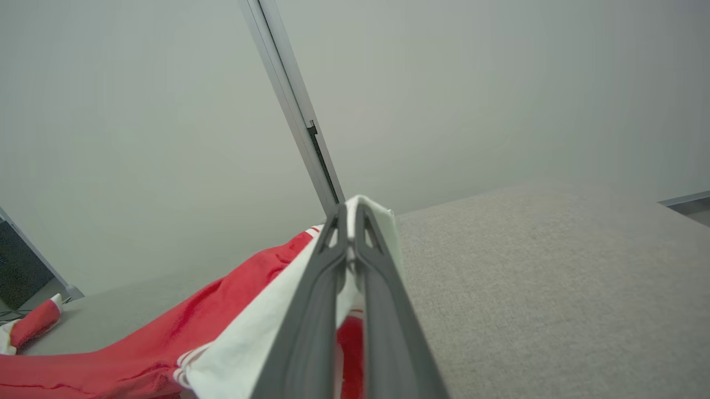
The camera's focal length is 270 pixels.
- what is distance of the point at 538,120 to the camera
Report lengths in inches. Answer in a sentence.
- From the viewpoint of this photo, the point at 538,120 is 23.9 inches away.
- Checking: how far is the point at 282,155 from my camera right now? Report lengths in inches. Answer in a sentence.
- The camera is separated from the point at 282,155 by 26.3 inches.
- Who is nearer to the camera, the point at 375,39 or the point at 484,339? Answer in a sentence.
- Of the point at 484,339 and the point at 375,39, the one nearer the lens is the point at 484,339.
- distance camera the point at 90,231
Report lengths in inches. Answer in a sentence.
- Looking through the camera, the point at 90,231 is about 30.6 inches away.
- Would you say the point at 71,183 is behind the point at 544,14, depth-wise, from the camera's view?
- yes
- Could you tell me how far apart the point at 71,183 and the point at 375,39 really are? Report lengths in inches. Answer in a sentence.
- The vector from the point at 71,183 to the point at 375,39 has a length of 34.7 inches.
